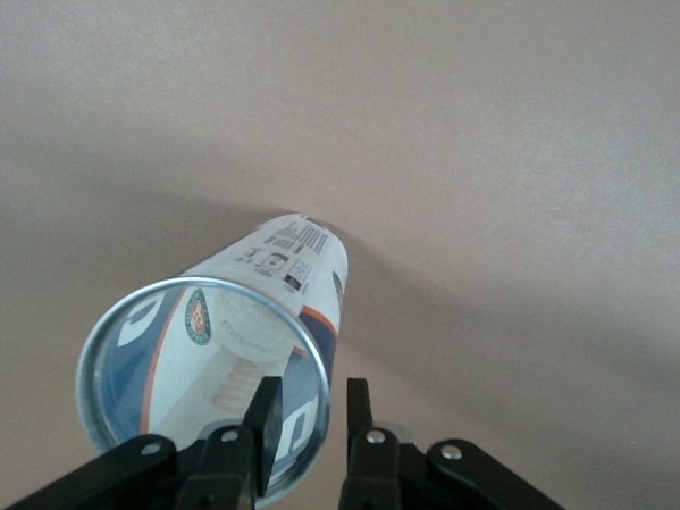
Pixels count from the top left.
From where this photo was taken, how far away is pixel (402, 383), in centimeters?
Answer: About 35 centimeters
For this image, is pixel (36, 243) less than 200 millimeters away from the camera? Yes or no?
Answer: No
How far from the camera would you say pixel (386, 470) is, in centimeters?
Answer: About 10 centimeters
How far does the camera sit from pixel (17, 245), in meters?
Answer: About 0.34 meters
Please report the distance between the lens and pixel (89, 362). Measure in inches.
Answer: About 5 inches
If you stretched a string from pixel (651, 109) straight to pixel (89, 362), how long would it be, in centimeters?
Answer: About 36 centimeters
